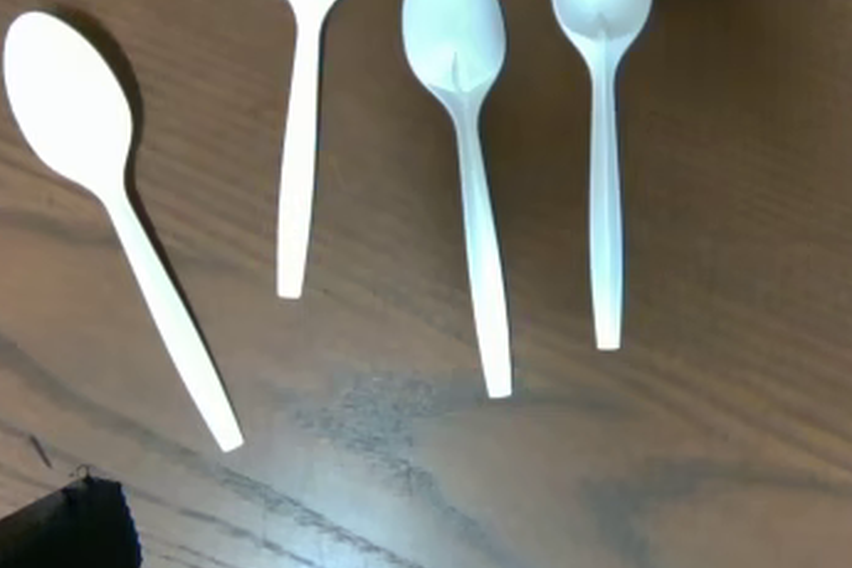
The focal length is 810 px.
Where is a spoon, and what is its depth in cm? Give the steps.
Location: (65, 92)
Endpoints: (20, 16), (216, 370)
Apparent span = √((216 − 20)² + (370 − 16)²) = 405 px
True span ≈ 14.3 cm
Distance from the camera = focal length × true span ÷ apparent span = 810 × 14.3 ÷ 405 = 28.6 cm
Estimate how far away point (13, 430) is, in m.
0.283
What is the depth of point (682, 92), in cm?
29.8
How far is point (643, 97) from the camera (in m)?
0.298
